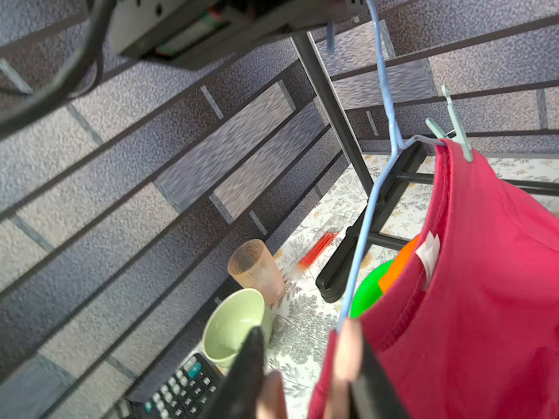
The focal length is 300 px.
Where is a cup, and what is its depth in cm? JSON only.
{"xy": [254, 269], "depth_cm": 50.7}
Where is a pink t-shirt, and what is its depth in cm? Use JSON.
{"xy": [555, 333], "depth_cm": 25.7}
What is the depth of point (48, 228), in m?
0.47
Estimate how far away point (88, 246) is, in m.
0.50
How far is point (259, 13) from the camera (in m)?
0.09
